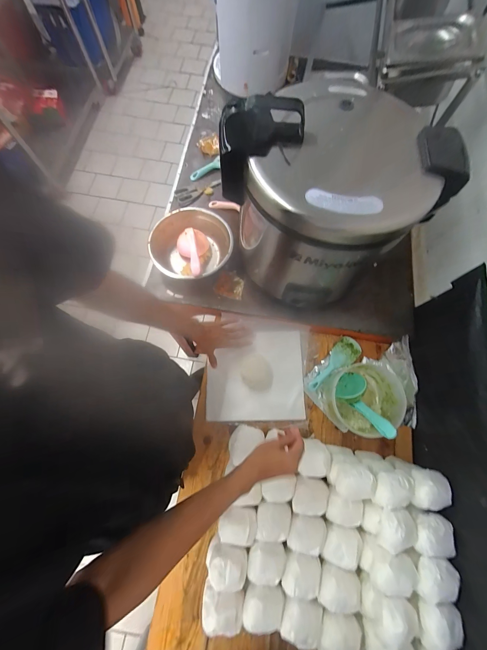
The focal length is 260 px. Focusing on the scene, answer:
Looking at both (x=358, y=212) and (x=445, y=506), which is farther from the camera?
(x=445, y=506)

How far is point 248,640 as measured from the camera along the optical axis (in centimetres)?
56.3

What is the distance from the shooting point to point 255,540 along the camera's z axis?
1.870ft

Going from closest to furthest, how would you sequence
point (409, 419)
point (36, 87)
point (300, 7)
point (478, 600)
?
point (478, 600) → point (409, 419) → point (300, 7) → point (36, 87)

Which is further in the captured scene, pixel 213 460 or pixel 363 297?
pixel 363 297

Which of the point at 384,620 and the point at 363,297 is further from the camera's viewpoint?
the point at 363,297

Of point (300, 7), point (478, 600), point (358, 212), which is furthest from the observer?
point (300, 7)

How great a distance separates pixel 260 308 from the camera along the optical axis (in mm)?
751

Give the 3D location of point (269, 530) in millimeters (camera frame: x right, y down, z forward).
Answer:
(57, 448, 561)

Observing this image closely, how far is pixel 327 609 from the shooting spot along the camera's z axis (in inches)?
20.60

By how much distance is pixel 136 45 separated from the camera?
1949mm

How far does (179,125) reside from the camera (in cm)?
184.8

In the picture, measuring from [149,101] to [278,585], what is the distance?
2.69 meters

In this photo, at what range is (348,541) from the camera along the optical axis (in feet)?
1.83

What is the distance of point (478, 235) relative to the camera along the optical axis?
591 mm

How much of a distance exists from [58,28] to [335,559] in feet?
9.72

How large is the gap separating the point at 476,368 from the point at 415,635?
53.4 centimetres

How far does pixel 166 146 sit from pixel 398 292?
186.6cm

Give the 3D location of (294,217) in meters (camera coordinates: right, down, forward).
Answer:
(0.088, -0.186, 0.448)

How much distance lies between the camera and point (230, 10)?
0.81 m

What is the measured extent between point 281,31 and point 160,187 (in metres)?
1.23

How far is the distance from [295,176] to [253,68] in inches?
29.06

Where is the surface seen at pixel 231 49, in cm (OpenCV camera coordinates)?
(-4.4, -97.1, 90.8)
